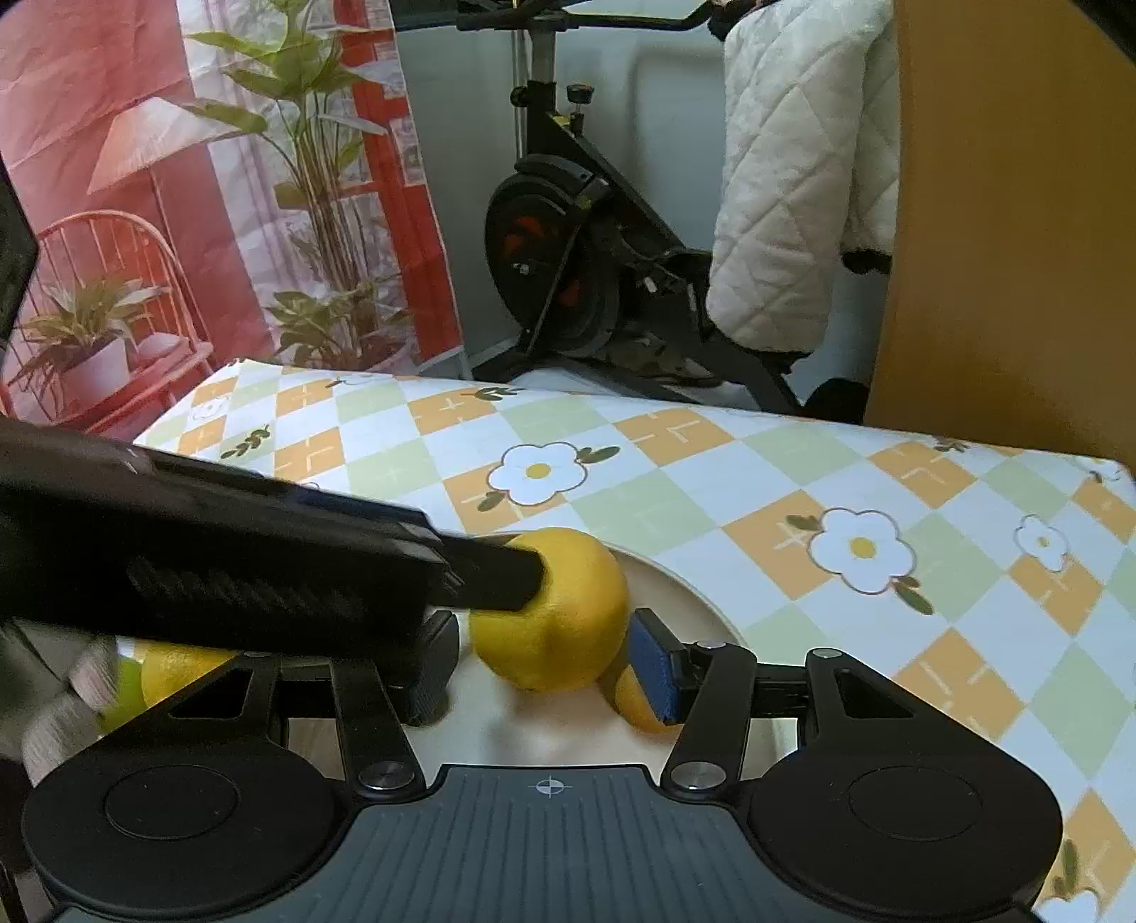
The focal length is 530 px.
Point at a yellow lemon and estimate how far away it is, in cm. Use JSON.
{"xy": [554, 645], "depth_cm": 15.8}
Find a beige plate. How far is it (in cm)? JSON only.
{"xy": [495, 722], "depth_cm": 18.6}
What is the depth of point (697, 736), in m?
0.066
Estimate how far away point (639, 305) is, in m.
1.056
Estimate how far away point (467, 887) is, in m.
0.039
